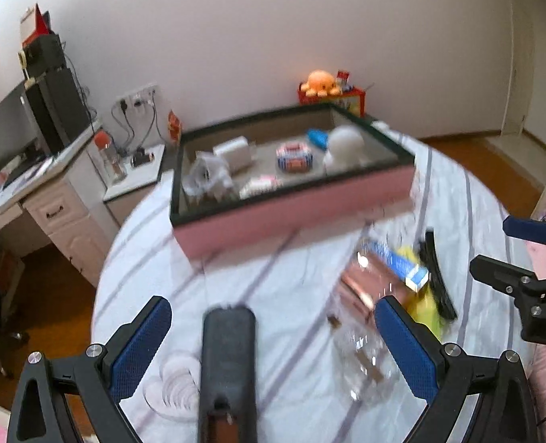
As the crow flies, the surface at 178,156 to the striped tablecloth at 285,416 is 13 inches.
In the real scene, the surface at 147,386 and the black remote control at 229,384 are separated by 3 inches, point to point.
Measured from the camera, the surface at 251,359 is 7 inches away.
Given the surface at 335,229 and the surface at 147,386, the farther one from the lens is the surface at 335,229.
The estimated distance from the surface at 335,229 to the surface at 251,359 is 6 inches.
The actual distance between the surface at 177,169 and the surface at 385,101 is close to 65 inches.
